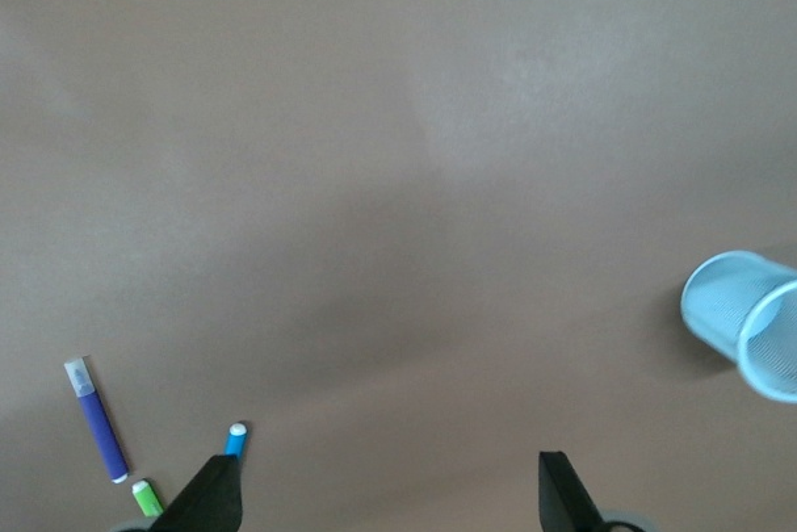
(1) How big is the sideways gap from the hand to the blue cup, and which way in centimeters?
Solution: Right by 29.6 cm.
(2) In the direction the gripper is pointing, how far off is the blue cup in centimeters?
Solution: 22.8 cm.
